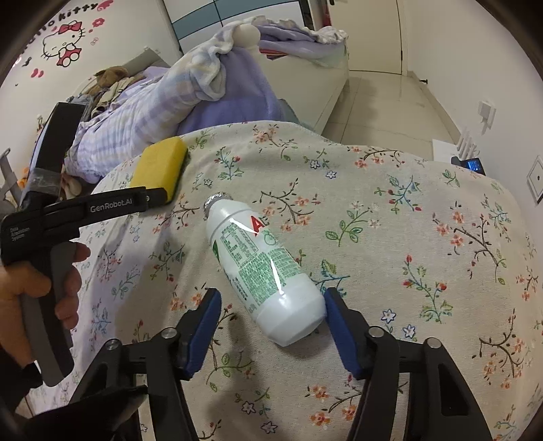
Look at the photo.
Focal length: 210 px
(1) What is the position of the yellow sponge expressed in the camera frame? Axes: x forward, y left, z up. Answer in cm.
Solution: (19.8, 12.7, 8.1)
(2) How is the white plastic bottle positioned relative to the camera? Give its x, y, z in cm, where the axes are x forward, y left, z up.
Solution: (9.9, -0.4, -2.9)
